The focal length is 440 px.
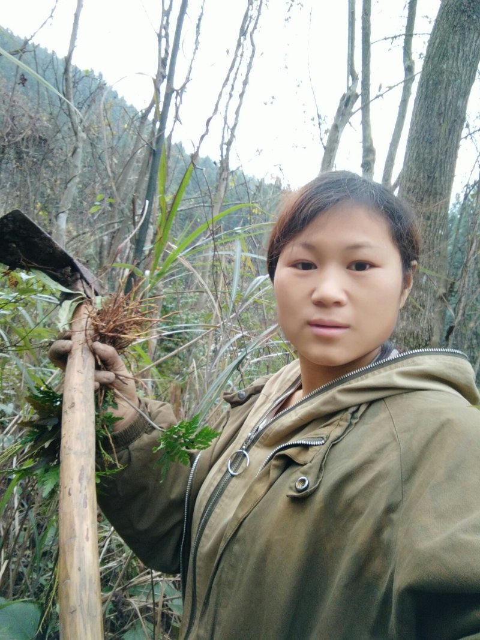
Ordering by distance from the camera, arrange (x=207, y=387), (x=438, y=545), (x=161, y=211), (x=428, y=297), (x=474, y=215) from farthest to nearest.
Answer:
(x=474, y=215) → (x=428, y=297) → (x=207, y=387) → (x=161, y=211) → (x=438, y=545)

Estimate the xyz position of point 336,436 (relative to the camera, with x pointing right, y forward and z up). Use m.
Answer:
(0.19, 0.86, -0.23)

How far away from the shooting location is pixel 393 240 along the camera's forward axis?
1038mm

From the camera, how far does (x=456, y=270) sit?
6387 mm

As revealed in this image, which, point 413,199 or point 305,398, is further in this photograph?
point 413,199

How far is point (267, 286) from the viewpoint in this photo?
7.97 ft

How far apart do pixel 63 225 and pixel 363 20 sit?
5.18 m

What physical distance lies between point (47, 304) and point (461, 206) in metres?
4.41

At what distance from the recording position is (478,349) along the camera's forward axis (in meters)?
4.68

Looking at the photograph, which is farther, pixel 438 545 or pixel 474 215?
pixel 474 215

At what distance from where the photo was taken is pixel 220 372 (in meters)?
2.19

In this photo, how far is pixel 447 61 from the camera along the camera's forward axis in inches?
115

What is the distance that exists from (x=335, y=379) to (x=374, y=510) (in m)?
0.32

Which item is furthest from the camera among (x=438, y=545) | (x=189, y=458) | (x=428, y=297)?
(x=428, y=297)

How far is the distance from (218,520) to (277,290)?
563mm

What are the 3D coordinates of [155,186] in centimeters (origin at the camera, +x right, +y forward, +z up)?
(-35, 185, 56)

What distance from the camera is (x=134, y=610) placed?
1866 millimetres

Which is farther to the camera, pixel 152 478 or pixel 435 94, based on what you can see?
pixel 435 94

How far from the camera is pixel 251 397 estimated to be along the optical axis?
1.42 meters

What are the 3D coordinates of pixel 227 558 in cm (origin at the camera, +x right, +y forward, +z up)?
(-3, 94, -51)

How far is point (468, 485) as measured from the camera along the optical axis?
2.14ft

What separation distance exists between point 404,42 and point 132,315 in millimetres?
7311

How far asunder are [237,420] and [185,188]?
0.90m
